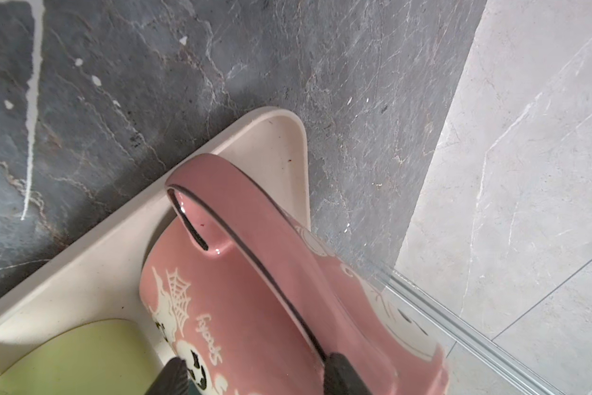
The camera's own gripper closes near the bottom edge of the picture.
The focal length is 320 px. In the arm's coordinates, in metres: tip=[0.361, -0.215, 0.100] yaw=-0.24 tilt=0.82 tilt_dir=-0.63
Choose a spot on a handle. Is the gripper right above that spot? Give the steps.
Handle: pixel (246, 231)
Spot straight below the gripper: (124, 228)
Offset right in the picture ≈ 0.024 m
Offset up in the picture ≈ 0.018 m
Picture right, in the arm's axes = (cos(yaw), sin(yaw)) = (cos(-0.24), sin(-0.24)) = (0.971, -0.238)
Picture up, in the arm's axes = (-sin(yaw), cos(yaw)) = (0.238, 0.971)
Move = offset right * picture right + offset up * picture up = 0.024 * (0.971, -0.238) + 0.018 * (0.238, 0.971) = (0.028, 0.012) m
Goal = tip + move = (0.361, -0.215) + (0.028, 0.012) = (0.389, -0.203) m
Length of the move = sqrt(0.028^2 + 0.012^2) = 0.030 m
Lined up (within 0.02 m)? 0.030 >= 0.02, so no
